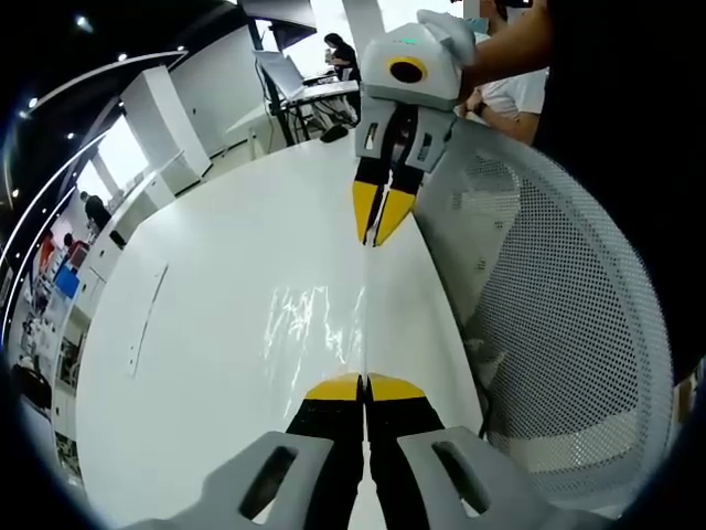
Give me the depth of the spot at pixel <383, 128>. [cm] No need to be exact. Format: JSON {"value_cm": 17}
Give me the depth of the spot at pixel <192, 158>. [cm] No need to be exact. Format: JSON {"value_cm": 284}
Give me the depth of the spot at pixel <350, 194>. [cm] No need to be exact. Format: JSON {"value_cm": 43}
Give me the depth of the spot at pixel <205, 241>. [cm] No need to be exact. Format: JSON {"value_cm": 45}
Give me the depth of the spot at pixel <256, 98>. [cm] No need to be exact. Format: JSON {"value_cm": 312}
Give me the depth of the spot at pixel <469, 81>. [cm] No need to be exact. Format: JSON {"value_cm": 16}
